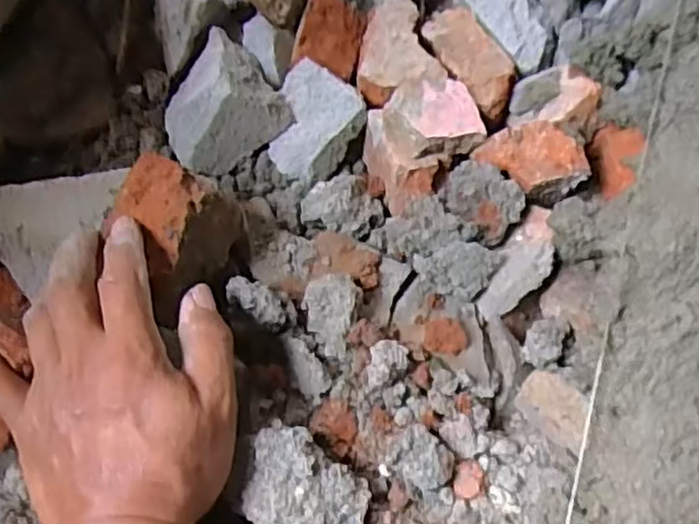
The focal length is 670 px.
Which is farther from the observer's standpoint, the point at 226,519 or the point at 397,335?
the point at 397,335

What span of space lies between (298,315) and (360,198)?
0.269 ft

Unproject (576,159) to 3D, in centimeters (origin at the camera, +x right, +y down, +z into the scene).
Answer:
(12.7, -5.7, 37.7)

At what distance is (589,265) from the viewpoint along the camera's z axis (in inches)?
14.46

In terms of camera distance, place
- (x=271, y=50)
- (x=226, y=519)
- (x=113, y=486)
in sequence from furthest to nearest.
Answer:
(x=271, y=50) > (x=226, y=519) > (x=113, y=486)

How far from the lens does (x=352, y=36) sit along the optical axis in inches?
17.14

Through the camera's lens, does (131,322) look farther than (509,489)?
No

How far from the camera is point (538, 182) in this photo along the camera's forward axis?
37.4 centimetres

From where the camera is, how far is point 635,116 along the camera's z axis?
0.381 meters

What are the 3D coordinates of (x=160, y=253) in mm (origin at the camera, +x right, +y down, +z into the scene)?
(-92, -4, 329)

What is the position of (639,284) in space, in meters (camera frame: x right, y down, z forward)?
(0.139, 0.011, 0.323)

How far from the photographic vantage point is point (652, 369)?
31.7 cm

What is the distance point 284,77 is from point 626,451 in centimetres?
28.6

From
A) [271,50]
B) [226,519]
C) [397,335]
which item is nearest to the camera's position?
[226,519]

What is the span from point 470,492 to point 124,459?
0.164 metres

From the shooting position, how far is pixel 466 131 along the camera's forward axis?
376 mm

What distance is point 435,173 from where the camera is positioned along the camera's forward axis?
386 mm

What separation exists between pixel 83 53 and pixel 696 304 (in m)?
0.380

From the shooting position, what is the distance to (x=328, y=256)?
1.237 feet

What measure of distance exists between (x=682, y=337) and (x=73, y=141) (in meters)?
0.362

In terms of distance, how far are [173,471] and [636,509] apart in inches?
7.71

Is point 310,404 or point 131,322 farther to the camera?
point 310,404

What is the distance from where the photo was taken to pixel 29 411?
293 mm
